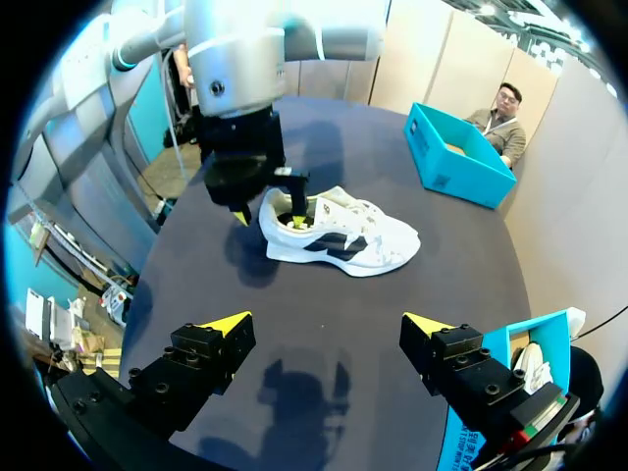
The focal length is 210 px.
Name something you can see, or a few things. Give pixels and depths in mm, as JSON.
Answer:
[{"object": "table", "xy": [343, 309], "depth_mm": 331}]

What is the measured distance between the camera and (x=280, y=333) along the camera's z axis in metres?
0.299

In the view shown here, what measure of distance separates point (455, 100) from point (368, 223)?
2423mm

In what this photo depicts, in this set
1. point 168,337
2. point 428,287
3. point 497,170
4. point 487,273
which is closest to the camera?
point 168,337

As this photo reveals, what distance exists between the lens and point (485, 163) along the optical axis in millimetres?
561

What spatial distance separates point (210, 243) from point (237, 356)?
342 millimetres

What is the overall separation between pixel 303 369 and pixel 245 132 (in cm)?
32.4

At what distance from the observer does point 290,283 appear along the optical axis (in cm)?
34.7

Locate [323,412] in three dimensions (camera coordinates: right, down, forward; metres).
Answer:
(-0.007, 0.260, 0.235)

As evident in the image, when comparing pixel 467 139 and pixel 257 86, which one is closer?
pixel 257 86

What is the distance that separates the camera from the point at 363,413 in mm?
236

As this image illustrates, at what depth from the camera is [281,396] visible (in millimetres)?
243

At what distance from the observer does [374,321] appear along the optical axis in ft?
1.061

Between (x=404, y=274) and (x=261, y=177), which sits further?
(x=404, y=274)

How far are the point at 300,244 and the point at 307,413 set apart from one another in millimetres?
271

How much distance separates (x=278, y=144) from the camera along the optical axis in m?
0.223

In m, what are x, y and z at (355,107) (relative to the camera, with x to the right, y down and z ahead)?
(0.129, -0.616, 0.802)

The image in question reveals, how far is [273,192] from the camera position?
301 mm
